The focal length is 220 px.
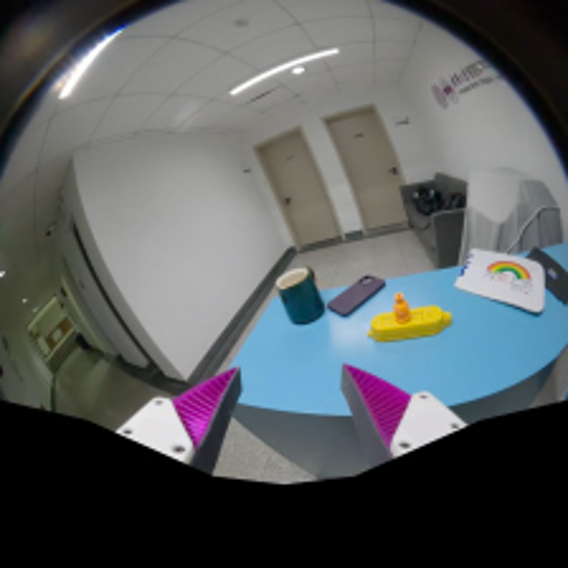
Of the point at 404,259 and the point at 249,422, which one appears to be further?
the point at 404,259

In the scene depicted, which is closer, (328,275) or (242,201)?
(328,275)

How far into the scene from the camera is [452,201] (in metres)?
1.571

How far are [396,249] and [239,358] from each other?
8.495 feet

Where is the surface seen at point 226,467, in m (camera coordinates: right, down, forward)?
(-0.351, 1.127, 0.951)

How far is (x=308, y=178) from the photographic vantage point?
132.35 inches

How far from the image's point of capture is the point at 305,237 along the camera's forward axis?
3.875 meters

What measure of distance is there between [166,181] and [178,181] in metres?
0.187

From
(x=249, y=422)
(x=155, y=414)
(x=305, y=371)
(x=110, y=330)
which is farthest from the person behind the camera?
(x=110, y=330)

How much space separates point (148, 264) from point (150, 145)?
4.517ft

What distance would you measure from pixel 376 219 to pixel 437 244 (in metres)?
2.003

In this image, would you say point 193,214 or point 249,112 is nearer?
point 193,214

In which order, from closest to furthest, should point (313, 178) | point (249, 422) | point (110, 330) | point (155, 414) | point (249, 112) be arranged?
1. point (155, 414)
2. point (249, 422)
3. point (110, 330)
4. point (249, 112)
5. point (313, 178)

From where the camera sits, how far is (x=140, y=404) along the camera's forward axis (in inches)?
65.08

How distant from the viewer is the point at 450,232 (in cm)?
134.5

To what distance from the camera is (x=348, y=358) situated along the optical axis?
0.403m

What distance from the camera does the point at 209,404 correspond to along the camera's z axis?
10.0 cm

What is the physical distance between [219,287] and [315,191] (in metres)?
2.245

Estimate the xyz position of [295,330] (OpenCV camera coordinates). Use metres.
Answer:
(0.028, 0.120, 0.552)

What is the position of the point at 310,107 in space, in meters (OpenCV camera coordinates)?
(0.415, -2.790, 2.670)

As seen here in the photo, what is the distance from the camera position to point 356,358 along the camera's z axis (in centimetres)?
39.4

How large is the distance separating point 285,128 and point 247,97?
1.104 m

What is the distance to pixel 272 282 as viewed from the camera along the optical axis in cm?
318.1
